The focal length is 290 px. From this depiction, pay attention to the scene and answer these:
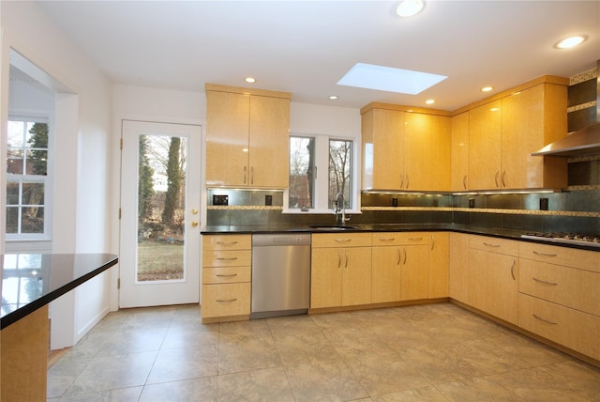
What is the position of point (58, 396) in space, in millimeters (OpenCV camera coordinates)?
(-1500, 1215, 1779)

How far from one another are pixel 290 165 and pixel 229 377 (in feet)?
8.07

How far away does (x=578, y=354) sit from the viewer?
7.49ft

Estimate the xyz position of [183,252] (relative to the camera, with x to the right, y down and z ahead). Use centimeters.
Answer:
(-138, 60, 338)

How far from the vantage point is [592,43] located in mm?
2230

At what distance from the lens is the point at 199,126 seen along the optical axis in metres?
3.39

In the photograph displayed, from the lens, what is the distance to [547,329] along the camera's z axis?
2.46 meters

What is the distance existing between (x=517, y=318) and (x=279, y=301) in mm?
2300

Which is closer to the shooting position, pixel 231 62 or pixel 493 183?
pixel 231 62

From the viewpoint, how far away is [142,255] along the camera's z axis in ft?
10.8

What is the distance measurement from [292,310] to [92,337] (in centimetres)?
184

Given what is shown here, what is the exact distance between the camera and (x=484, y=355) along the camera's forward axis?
7.65ft

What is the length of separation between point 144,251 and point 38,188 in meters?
1.28

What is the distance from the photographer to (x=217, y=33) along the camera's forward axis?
2.19 metres

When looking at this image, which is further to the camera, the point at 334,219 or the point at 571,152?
the point at 334,219

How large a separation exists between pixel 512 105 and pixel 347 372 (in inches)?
124

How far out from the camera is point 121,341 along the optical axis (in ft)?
8.16

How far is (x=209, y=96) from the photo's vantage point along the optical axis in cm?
313

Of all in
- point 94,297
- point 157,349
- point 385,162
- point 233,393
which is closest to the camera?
point 233,393

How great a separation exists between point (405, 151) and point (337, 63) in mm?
1626

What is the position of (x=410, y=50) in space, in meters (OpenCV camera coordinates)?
(0.91, -1.25, 2.37)

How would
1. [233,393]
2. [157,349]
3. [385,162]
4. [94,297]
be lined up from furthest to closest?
[385,162], [94,297], [157,349], [233,393]
